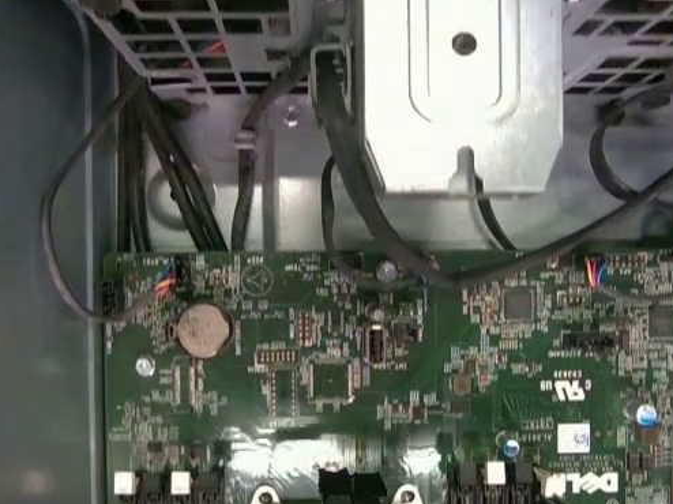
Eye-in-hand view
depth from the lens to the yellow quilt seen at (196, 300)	not found
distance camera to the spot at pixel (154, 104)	21.6 centimeters
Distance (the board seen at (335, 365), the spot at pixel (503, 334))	6.8 centimeters
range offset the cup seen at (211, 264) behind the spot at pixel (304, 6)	no cup in view
